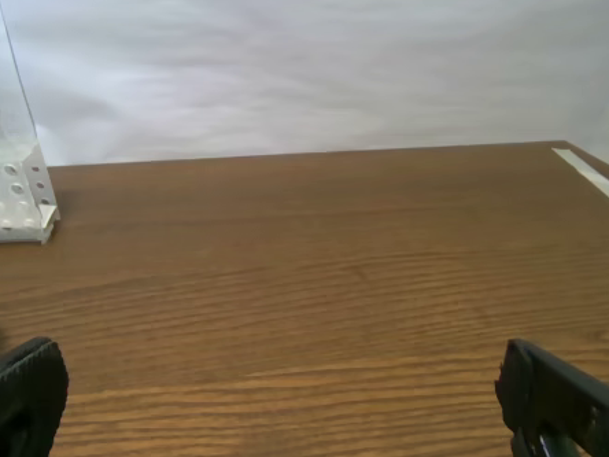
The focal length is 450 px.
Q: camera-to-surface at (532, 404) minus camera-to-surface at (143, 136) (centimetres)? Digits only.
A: -50.3
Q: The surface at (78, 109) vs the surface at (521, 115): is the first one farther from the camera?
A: No
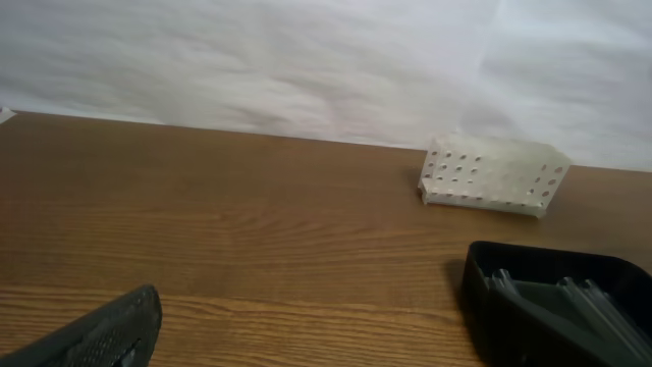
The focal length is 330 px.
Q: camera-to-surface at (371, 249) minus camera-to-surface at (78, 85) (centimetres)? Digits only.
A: -20.1
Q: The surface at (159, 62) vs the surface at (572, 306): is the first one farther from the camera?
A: Yes
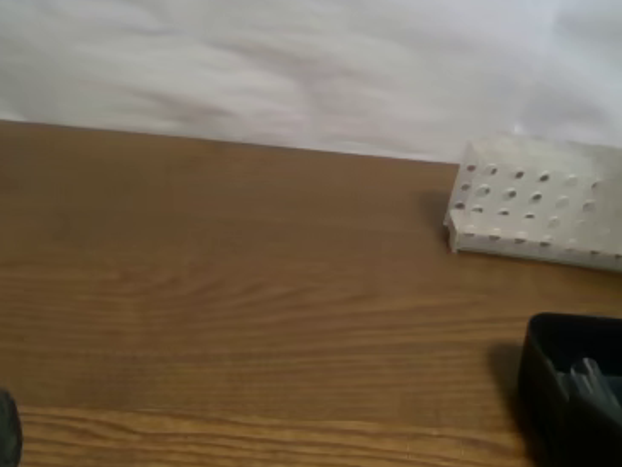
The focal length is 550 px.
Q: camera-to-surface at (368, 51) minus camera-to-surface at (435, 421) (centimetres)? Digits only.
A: 25.8
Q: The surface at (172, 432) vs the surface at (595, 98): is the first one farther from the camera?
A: No
